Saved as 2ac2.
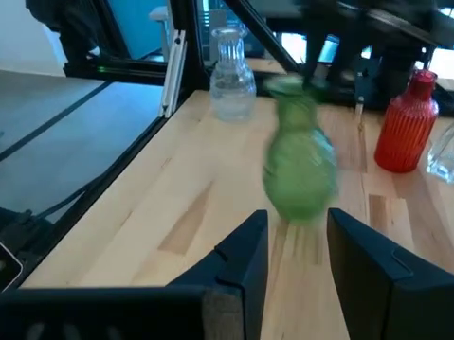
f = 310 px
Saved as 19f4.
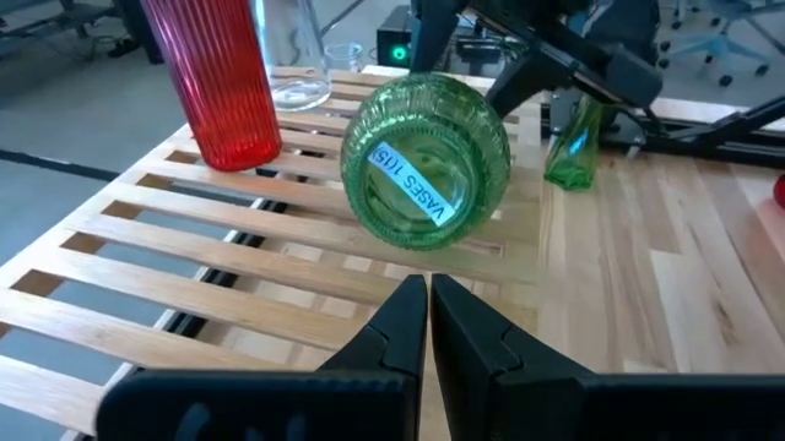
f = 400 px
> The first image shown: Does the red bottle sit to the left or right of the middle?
right
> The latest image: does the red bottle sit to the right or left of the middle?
left
